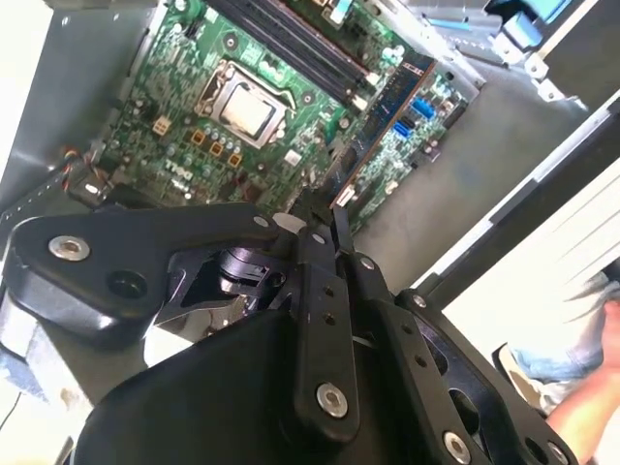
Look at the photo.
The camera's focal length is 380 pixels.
Prompt: I'd like the distance from the camera to pixel column 127, row 134.
Response: 338 mm

Prompt: how much farther is pixel column 469, row 82 compared to pixel column 547, row 95
Response: 141 mm

Prompt: Depth-wise, which is further back, pixel column 128, row 110 or pixel column 83, row 113?
Response: Pixel column 128, row 110

Prompt: How far is pixel column 537, row 186 from where the picture was taken?
Response: 209 mm

